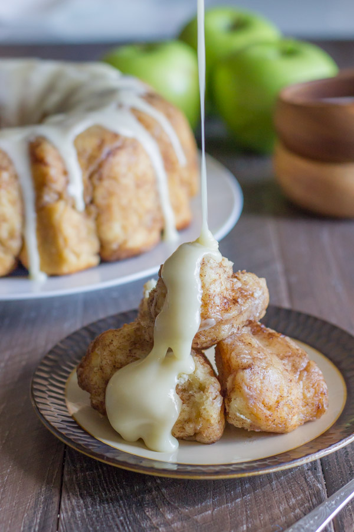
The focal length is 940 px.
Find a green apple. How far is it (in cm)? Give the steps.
Location: (264, 85)
Opposite edges: (226, 122), (310, 44)
Size in pixels = √((310 − 226)² + (122 − 44)²) = 115 px
Physical size ≈ 7.4 cm
Depth = focal length × physical size / size in pixels = 940 × 7.4 / 115 = 60.5 cm
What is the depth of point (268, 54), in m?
0.601
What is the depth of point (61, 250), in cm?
42.1
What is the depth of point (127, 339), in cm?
30.2
